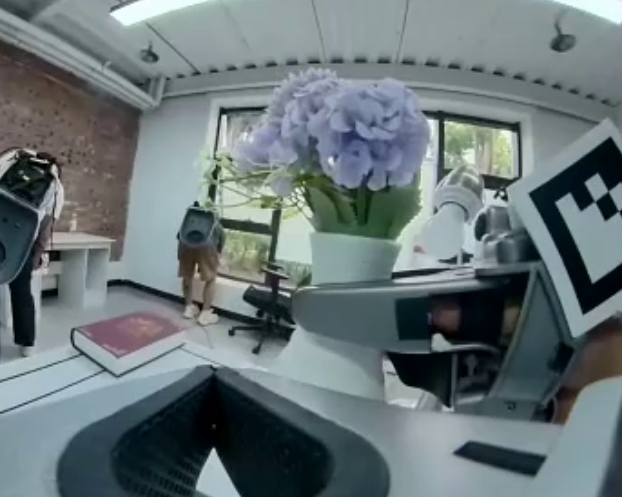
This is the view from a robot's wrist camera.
which farther the spot at <457, 149> or the spot at <162, 0> ... spot at <457, 149>
which farther the spot at <272, 229> or the spot at <26, 380> ... spot at <272, 229>
the spot at <298, 258> distance to camera (feet) ... 10
the spot at <162, 0> → the spot at <222, 318> length (feet) ... 10
